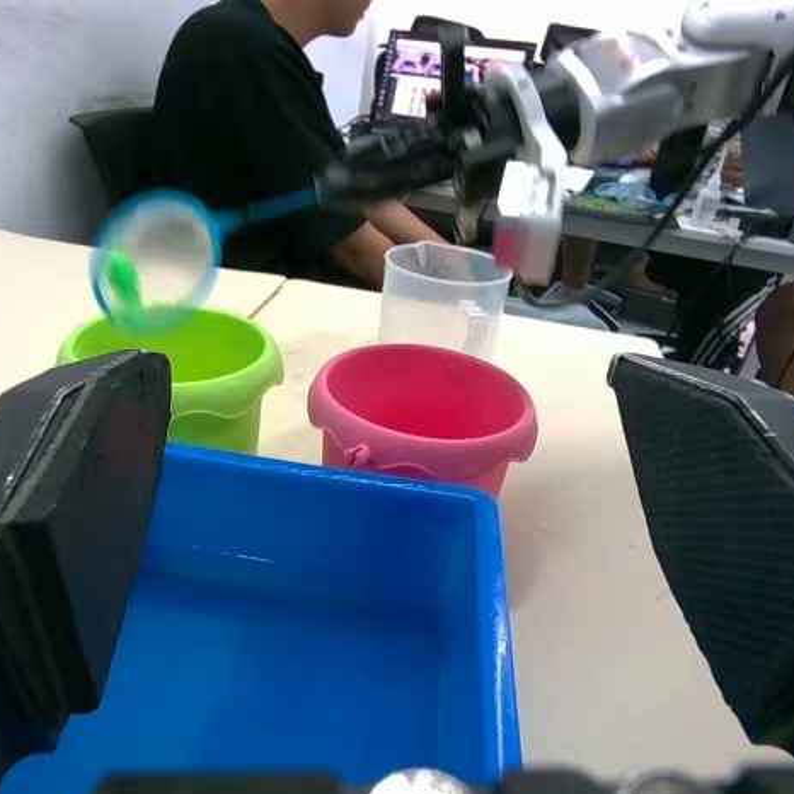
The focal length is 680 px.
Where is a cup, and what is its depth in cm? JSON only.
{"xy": [445, 293], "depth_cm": 45.3}
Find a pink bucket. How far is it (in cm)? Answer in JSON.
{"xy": [426, 413], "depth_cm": 42.8}
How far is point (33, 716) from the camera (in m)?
0.07
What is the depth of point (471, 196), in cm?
38.3
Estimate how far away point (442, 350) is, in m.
0.41
